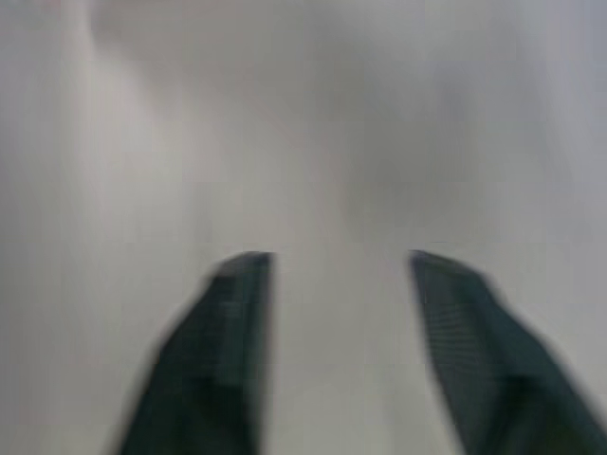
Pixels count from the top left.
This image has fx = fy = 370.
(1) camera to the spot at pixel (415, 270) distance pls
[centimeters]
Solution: 9.6 centimeters
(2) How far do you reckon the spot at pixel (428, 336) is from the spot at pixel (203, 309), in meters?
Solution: 0.059 meters
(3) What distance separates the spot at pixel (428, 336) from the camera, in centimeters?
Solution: 9.4 centimeters
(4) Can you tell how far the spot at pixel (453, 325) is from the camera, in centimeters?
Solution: 7.4 centimeters
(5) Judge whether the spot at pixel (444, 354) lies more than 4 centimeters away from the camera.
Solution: yes
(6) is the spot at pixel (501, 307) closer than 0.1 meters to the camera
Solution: yes
